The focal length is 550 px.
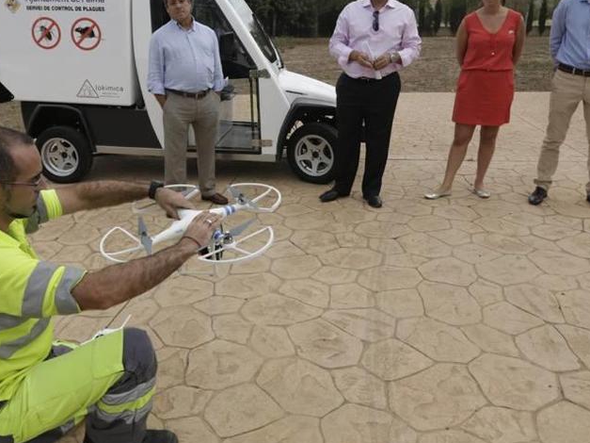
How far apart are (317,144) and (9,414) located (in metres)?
4.20

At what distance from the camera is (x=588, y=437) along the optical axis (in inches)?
93.9

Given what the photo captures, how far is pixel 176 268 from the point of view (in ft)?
5.81

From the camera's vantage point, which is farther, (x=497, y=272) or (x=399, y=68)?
(x=399, y=68)

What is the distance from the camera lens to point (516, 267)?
388 centimetres

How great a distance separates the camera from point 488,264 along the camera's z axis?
155 inches

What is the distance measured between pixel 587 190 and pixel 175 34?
12.6ft

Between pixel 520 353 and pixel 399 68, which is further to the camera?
pixel 399 68

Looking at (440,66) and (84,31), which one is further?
(440,66)

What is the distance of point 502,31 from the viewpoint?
4.57m

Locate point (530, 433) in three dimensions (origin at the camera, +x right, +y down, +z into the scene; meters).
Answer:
(1.01, 0.91, 2.41)

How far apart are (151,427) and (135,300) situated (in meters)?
1.22

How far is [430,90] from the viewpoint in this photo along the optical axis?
13.7 meters

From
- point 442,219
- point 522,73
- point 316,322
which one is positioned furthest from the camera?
point 522,73

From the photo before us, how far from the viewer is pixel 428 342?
120 inches

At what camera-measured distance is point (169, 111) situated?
187 inches

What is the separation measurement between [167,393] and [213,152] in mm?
2860

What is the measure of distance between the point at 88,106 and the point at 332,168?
2501 millimetres

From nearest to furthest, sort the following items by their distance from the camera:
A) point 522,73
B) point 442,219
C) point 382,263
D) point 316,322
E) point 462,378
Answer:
point 462,378 < point 316,322 < point 382,263 < point 442,219 < point 522,73

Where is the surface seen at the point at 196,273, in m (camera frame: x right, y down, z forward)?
(-0.65, 0.34, 3.62)

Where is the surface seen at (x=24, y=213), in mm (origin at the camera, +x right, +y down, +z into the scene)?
(-901, -27, 1816)

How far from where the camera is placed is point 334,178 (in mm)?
5549

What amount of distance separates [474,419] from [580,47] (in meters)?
3.41
